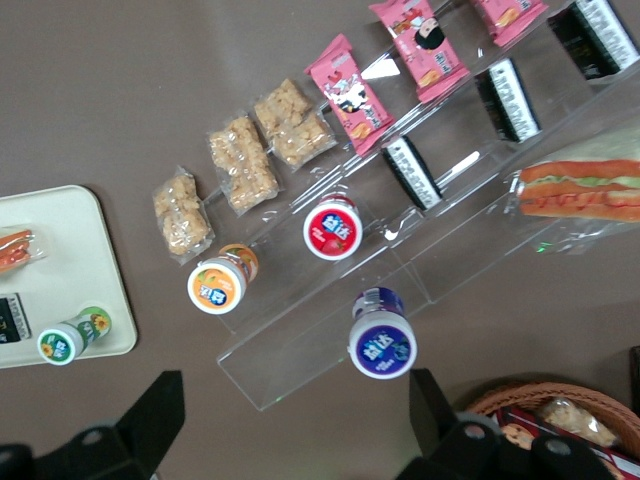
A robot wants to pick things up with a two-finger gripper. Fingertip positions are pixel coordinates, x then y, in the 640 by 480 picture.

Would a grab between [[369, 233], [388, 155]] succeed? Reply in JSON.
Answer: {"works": false, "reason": "finger_hits_object"}

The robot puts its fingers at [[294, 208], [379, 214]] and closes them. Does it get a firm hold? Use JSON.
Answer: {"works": true}

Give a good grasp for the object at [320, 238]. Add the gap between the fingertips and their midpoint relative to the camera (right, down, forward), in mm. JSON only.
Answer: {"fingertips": [[299, 213], [371, 238]], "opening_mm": 77, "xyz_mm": [11, -15, 389]}

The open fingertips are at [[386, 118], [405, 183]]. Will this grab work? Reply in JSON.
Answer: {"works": false, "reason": "finger_hits_object"}

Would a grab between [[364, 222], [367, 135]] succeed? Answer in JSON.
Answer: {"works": false, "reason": "slips"}

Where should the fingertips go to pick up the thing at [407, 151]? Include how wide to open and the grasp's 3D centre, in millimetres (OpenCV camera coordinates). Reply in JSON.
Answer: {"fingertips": [[390, 190], [434, 163]], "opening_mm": 52, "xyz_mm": [90, -65, 396]}

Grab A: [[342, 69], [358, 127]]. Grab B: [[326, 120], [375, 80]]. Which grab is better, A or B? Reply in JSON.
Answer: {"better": "B", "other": "too_narrow"}

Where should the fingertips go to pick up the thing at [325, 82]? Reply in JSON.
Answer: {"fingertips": [[326, 116], [375, 81]]}

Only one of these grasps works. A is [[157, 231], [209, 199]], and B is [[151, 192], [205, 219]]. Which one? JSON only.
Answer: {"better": "A", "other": "finger_hits_object"}

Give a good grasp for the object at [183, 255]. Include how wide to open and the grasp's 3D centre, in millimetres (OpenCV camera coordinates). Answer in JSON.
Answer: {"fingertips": [[157, 228], [208, 201]], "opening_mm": 85, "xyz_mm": [-191, -35, 518]}

